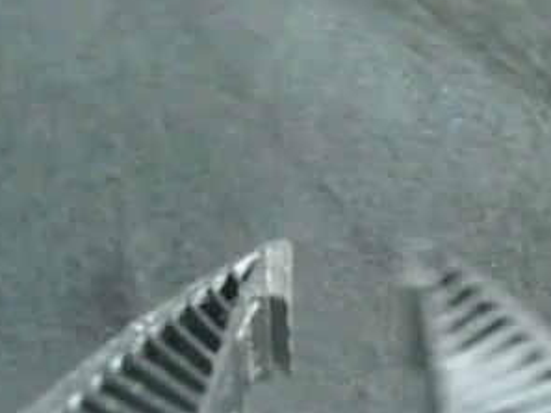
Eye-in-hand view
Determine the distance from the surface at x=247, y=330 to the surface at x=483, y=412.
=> Roughly 35 mm
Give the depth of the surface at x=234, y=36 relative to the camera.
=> Roughly 173 mm
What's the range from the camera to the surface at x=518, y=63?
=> Roughly 183 mm
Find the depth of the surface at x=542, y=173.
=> Roughly 177 mm
